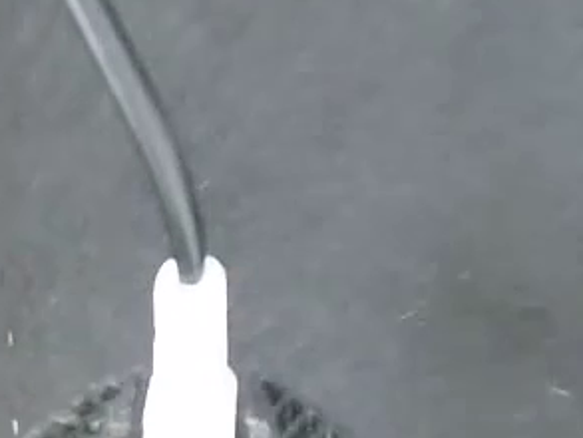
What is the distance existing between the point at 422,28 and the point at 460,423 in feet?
0.30

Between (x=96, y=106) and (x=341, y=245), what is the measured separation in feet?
0.20

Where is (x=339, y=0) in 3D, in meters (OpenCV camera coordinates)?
(0.010, -0.046, 0.196)

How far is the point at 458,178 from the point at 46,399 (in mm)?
107

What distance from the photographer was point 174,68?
7.65 inches

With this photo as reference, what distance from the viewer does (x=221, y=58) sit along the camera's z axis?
0.20 m

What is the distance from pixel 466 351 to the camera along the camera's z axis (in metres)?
0.21

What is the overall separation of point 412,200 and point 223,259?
1.76 inches

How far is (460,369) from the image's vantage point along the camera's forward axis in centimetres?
21.5

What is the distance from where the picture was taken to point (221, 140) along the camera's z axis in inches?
7.81

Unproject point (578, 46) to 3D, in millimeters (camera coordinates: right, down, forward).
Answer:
(62, -37, 204)

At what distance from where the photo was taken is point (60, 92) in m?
0.19

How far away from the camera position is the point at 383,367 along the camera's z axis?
0.697 ft

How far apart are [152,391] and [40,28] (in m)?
0.10

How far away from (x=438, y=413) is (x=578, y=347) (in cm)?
3.6

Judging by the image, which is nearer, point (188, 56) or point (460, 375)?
point (188, 56)

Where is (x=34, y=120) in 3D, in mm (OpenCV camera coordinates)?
(-55, -21, 193)

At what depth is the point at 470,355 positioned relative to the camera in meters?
0.21

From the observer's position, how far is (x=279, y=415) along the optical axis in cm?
11.9
